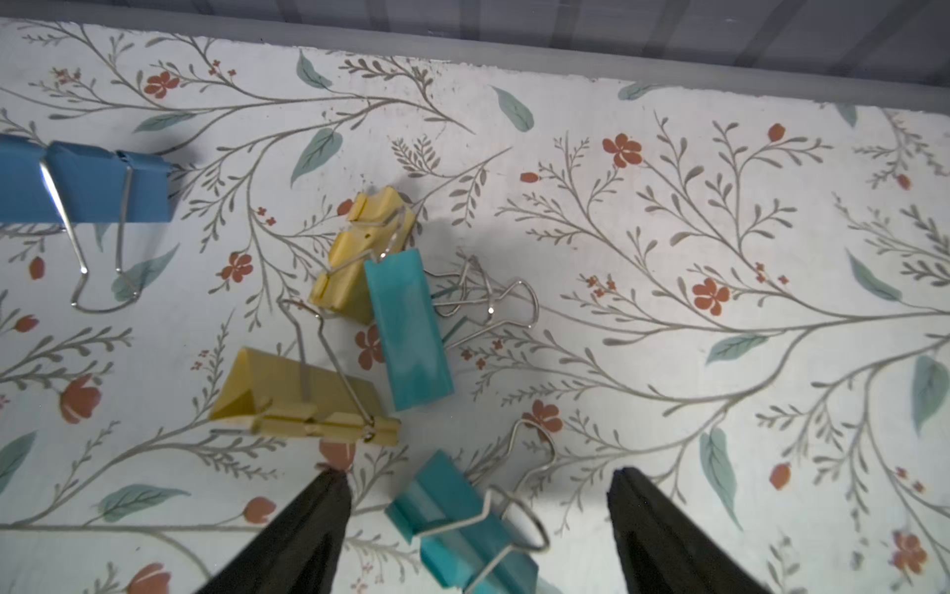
After a left-right mirror of this image, would the blue clip located at <87, 170> sit in the left or right half? right
Suppose someone pokes the blue clip located at <87, 170> so it slides left in the picture; does it go toward the centre or away from the centre of the frame? away from the centre
If y counts upward from the bottom of the image, does max(y of the blue clip located at <87, 170>, y of the teal binder clip located at <403, 306>) equal the y of the blue clip located at <87, 170>? yes
